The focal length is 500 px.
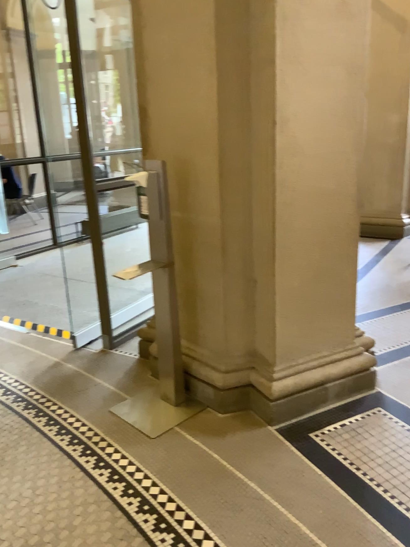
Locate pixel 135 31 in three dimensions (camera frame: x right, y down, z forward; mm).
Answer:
(-374, -1298, 2673)

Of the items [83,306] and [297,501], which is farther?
[83,306]

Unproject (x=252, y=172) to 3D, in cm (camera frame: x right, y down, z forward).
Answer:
(23, -50, 244)

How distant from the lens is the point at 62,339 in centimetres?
378

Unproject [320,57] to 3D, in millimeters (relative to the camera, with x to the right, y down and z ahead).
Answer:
(529, -987, 2272)

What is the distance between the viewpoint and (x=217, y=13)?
221 centimetres

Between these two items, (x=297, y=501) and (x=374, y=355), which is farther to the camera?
(x=374, y=355)

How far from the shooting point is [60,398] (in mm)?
2917

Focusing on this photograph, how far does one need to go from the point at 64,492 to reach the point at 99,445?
0.33m

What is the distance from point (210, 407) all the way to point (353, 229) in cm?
123

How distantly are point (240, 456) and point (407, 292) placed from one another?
8.70 ft

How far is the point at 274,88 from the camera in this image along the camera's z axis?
2.21 meters

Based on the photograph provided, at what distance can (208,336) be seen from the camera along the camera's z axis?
2.74 metres

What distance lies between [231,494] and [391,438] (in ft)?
2.86

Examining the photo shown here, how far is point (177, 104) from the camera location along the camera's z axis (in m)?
2.52

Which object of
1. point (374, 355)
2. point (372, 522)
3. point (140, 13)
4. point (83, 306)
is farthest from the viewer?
point (83, 306)

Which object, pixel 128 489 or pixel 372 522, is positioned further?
pixel 128 489

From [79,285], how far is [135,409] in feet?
7.63

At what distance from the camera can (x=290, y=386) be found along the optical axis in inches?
102

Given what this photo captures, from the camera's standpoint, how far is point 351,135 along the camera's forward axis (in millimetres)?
2460

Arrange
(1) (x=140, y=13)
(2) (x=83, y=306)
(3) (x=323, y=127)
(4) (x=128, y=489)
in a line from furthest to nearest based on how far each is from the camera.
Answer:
(2) (x=83, y=306) > (1) (x=140, y=13) > (3) (x=323, y=127) > (4) (x=128, y=489)

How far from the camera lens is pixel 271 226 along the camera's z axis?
2.40 metres

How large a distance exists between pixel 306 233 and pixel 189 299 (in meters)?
0.77
